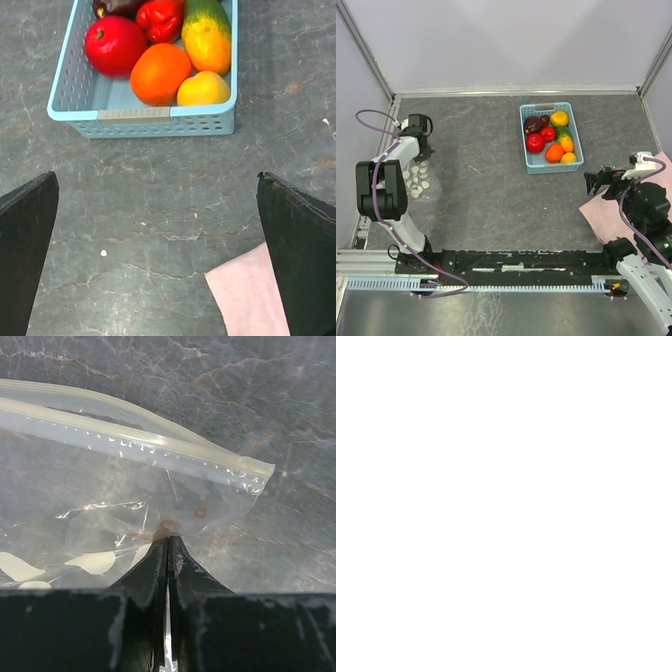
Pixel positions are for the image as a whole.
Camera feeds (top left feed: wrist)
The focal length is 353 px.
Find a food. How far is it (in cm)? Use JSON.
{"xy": [160, 64], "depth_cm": 39.7}
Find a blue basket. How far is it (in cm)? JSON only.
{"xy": [142, 114], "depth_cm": 35.5}
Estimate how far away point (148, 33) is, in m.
0.462
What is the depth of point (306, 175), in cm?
36.9
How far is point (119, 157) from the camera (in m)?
0.439
